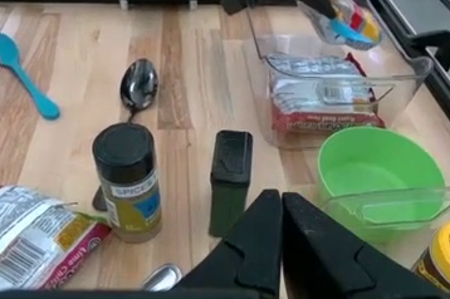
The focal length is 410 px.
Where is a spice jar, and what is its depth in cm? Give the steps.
Position in the image: (125, 157)
Edge pixels: (101, 186), (157, 179)
Size in the image = sqrt((157 - 101)^2 + (186 - 179)^2) = 56 px
True size ≈ 4.2 cm
Depth = focal length * true size / size in the image = 410 * 4.2 / 56 = 30.8 cm
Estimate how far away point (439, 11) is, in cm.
270.2
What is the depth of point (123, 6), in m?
0.633
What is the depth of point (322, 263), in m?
0.067
